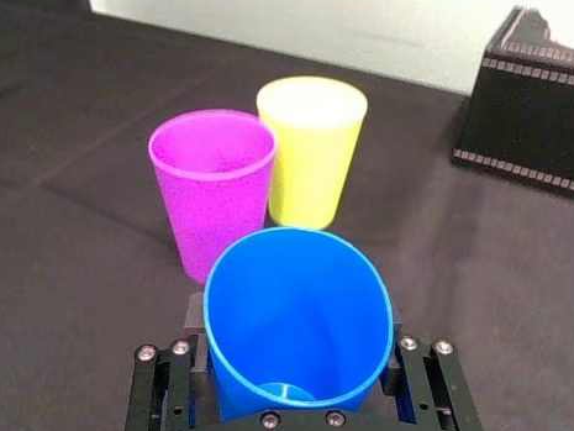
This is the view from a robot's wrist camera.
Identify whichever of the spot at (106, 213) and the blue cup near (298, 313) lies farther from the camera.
spot at (106, 213)
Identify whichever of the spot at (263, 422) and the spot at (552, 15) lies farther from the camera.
spot at (552, 15)
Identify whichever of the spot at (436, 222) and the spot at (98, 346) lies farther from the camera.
spot at (436, 222)
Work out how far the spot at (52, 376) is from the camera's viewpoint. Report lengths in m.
0.223
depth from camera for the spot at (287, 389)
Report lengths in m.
0.221
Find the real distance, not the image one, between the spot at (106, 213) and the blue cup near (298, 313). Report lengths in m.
0.177
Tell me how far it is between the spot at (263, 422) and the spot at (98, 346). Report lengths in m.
0.144
